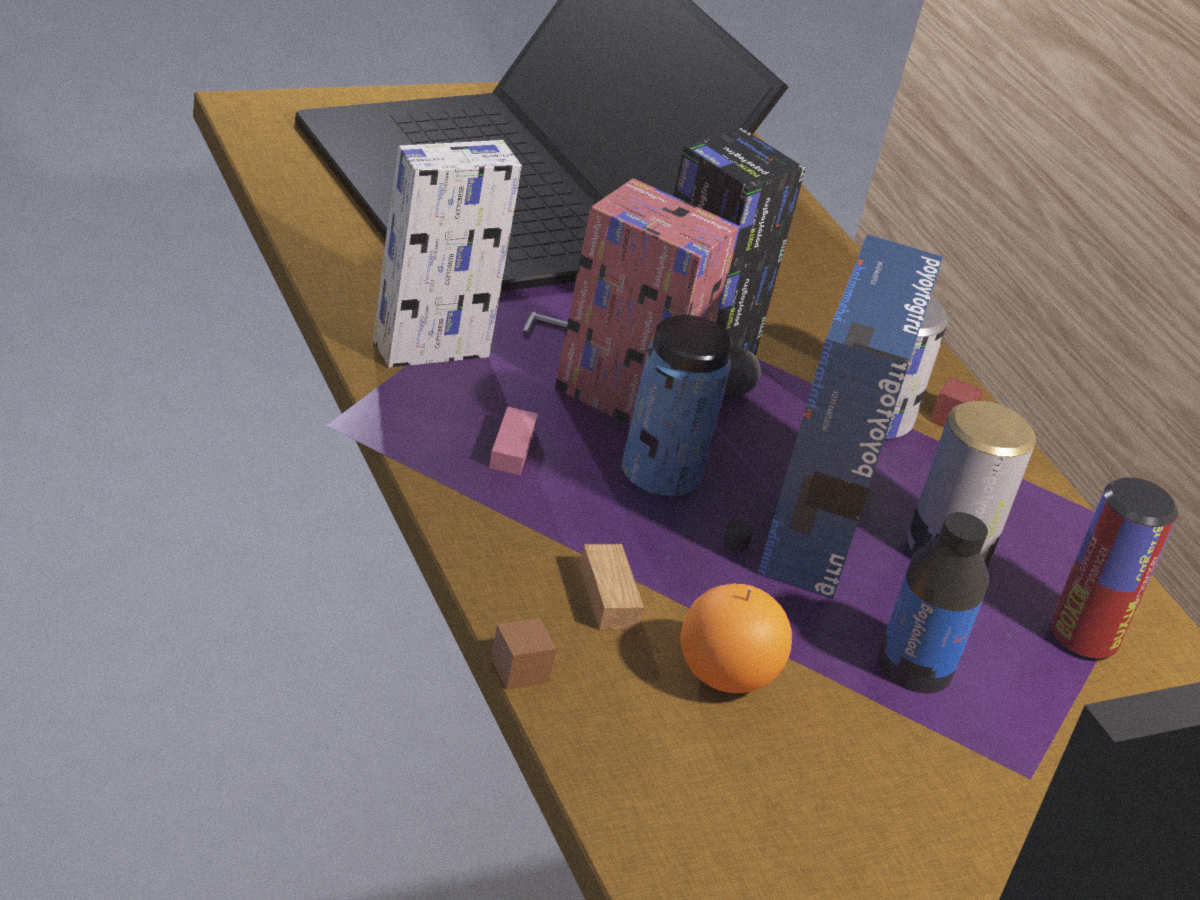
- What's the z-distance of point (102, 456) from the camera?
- Approximately 2.77 m
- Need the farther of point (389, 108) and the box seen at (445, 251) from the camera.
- Point (389, 108)
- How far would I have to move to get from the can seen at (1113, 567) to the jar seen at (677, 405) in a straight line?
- Approximately 0.33 m
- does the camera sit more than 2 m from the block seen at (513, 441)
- Nope
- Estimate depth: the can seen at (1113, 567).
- Approximately 1.41 m
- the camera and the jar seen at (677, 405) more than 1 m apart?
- Yep
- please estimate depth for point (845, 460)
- Approximately 1.40 m
